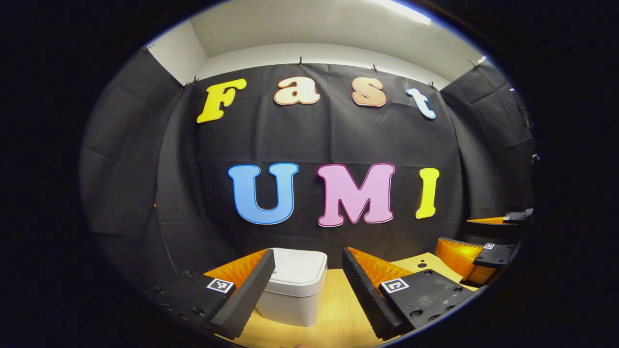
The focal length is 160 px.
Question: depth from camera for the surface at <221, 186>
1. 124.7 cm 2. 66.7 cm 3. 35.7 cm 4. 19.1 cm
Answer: 2. 66.7 cm

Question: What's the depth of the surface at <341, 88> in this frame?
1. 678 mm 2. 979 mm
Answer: 1. 678 mm

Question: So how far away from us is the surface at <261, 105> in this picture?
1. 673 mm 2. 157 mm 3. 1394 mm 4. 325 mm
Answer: 1. 673 mm

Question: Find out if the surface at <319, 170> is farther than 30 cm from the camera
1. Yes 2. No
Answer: 1. Yes

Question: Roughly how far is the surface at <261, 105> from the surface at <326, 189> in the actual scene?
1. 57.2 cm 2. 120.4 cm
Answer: 1. 57.2 cm

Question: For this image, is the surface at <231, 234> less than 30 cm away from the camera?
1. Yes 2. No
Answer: 2. No

